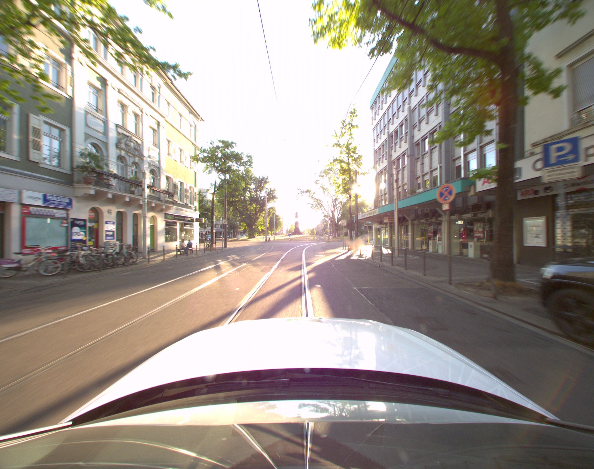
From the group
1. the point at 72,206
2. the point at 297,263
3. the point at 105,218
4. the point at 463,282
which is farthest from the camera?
the point at 105,218

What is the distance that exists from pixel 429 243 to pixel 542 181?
12525 mm

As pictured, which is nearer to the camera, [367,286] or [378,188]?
[367,286]

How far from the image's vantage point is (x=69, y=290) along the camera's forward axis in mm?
6555

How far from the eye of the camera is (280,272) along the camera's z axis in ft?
30.3

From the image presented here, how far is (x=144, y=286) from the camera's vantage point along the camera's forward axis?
6848 mm

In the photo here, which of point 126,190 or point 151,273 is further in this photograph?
point 126,190

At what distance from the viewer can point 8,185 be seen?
10323 mm

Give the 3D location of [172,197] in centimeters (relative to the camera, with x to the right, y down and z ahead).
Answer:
(-1358, -375, 2349)

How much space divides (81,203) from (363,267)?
17.2m

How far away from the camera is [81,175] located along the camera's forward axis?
13687 mm

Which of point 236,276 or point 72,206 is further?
point 72,206

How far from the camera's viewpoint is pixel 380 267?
35.4ft

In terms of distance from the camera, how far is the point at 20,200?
10.7 m

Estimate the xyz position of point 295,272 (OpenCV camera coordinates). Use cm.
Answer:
(-22, 158, 898)

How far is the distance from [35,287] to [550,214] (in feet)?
59.5

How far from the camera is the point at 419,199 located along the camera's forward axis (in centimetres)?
1359

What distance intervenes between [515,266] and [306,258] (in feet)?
33.3

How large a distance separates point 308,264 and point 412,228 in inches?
472

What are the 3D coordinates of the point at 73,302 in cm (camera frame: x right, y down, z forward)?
(-540, 161, 526)

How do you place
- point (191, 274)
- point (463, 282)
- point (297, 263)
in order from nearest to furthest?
1. point (463, 282)
2. point (191, 274)
3. point (297, 263)

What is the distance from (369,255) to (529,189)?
9.01m

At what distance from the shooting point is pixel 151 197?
20.3 metres
